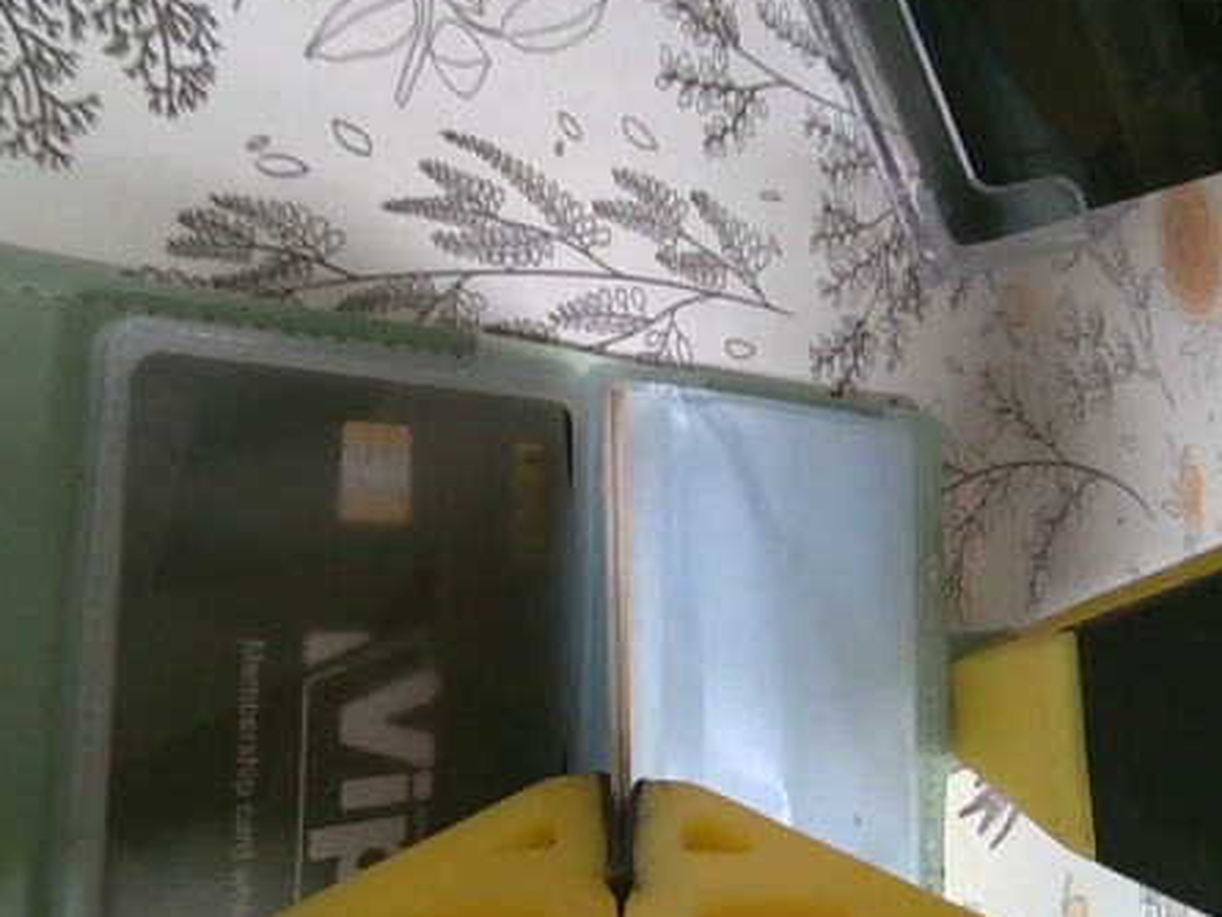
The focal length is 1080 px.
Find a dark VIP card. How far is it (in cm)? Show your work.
Location: (342, 665)
Edges: (115, 716), (566, 733)
Span in pixels = sqrt((566 - 115)**2 + (733 - 716)**2) = 451 px
Real span ~ 4.9 cm
Depth = focal length * real span / span in pixels = 1080 * 4.9 / 451 = 11.7 cm
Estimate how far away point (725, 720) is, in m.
0.15
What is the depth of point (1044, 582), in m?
0.23
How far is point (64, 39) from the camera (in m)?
0.11
